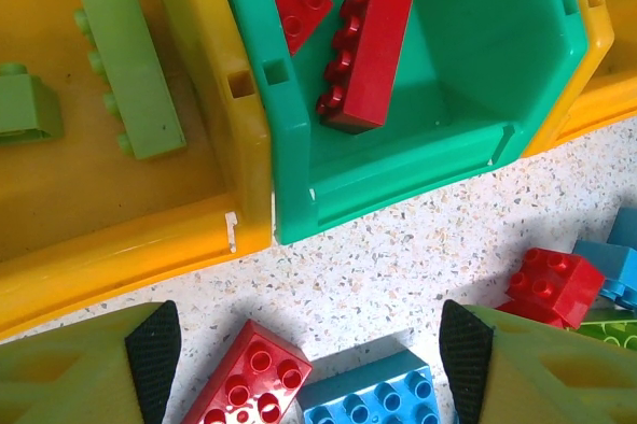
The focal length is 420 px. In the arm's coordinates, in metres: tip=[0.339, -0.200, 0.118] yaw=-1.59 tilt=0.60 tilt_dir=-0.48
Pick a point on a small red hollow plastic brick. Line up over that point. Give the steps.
Small red hollow plastic brick: pixel (303, 5)
Going straight down, the gripper lands at: (245, 257)
Offset right in the image ≈ 0.020 m
Offset up in the image ≈ 0.109 m
Image right, in the arm's axes = (cos(yaw), sin(yaw)) = (cos(-1.59), sin(-1.59)) = (-0.019, -1.000)
Image up, in the arm's axes = (-sin(yaw), cos(yaw)) = (1.000, -0.019)
Move = offset right × image right + offset up × image up = 0.020 × (-0.019, -1.000) + 0.109 × (1.000, -0.019) = (0.109, -0.022) m
Target = tip + move = (0.339, -0.200) + (0.109, -0.022) = (0.448, -0.222) m
Distance to move = √(0.109² + (-0.022)²) = 0.111 m
Already lined up (within 0.02 m)? 0.111 ≥ 0.02, so no
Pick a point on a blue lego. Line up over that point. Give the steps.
Blue lego: pixel (624, 268)
Going straight down, the gripper lands at: (245, 257)
Offset right in the image ≈ 0.191 m
Offset up in the image ≈ -0.008 m
Image right, in the arm's axes = (cos(yaw), sin(yaw)) = (cos(-1.59), sin(-1.59)) = (-0.019, -1.000)
Image up, in the arm's axes = (-sin(yaw), cos(yaw)) = (1.000, -0.019)
Move = offset right × image right + offset up × image up = 0.191 × (-0.019, -1.000) + (-0.008) × (1.000, -0.019) = (-0.012, -0.191) m
Target = tip + move = (0.339, -0.200) + (-0.012, -0.191) = (0.327, -0.391) m
Distance to move = √((-0.012)² + (-0.191)²) = 0.191 m
Already lined up (within 0.02 m)? 0.191 ≥ 0.02, so no
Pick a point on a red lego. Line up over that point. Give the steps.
Red lego: pixel (354, 107)
Going straight down, the gripper lands at: (245, 257)
Offset right in the image ≈ 0.039 m
Offset up in the image ≈ 0.066 m
Image right, in the arm's axes = (cos(yaw), sin(yaw)) = (cos(-1.59), sin(-1.59)) = (-0.019, -1.000)
Image up, in the arm's axes = (-sin(yaw), cos(yaw)) = (1.000, -0.019)
Move = offset right × image right + offset up × image up = 0.039 × (-0.019, -1.000) + 0.066 × (1.000, -0.019) = (0.065, -0.040) m
Target = tip + move = (0.339, -0.200) + (0.065, -0.040) = (0.404, -0.240) m
Distance to move = √(0.065² + (-0.040)²) = 0.076 m
Already lined up (within 0.02 m)? 0.076 ≥ 0.02, so no
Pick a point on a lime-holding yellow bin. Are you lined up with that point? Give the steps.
Lime-holding yellow bin: pixel (71, 223)
Going straight down, the gripper lands at: (245, 257)
Offset right in the image ≈ -0.072 m
Offset up in the image ≈ 0.017 m
Image right, in the arm's axes = (cos(yaw), sin(yaw)) = (cos(-1.59), sin(-1.59)) = (-0.019, -1.000)
Image up, in the arm's axes = (-sin(yaw), cos(yaw)) = (1.000, -0.019)
Move = offset right × image right + offset up × image up = -0.072 × (-0.019, -1.000) + 0.017 × (1.000, -0.019) = (0.018, 0.072) m
Target = tip + move = (0.339, -0.200) + (0.018, 0.072) = (0.357, -0.128) m
Distance to move = √(0.018² + 0.072²) = 0.074 m
Lined up (within 0.02 m)? 0.074 ≥ 0.02, so no
